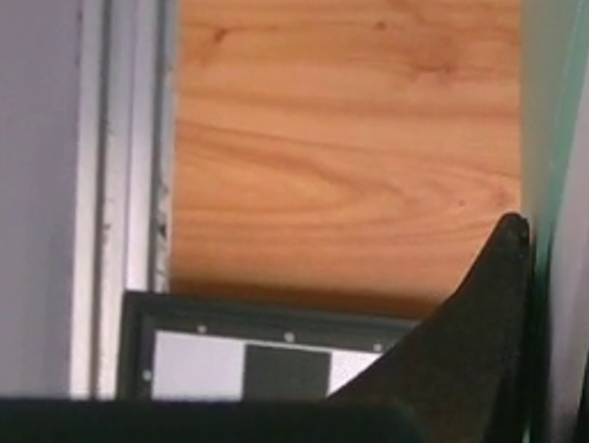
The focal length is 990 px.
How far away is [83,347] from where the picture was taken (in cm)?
50.3

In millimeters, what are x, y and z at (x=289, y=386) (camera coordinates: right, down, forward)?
(1, 65, 417)

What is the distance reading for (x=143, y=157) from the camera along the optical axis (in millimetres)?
461

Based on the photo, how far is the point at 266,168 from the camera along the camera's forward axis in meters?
0.428

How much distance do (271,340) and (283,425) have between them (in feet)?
1.254

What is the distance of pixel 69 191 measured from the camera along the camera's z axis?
19.69 inches

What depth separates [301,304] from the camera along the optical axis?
0.432 meters

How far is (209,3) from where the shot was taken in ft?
1.395

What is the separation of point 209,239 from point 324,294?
2.10 inches

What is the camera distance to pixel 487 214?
1.326 ft

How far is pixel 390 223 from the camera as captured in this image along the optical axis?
1.366 ft

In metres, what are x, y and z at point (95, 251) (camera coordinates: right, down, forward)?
(-0.088, 0.012, 0.500)

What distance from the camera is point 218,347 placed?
1.388ft

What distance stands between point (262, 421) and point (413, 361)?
55mm

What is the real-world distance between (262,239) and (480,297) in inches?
12.92

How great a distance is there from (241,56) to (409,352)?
34.2 centimetres

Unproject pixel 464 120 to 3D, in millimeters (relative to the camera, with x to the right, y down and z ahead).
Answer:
(69, -41, 401)
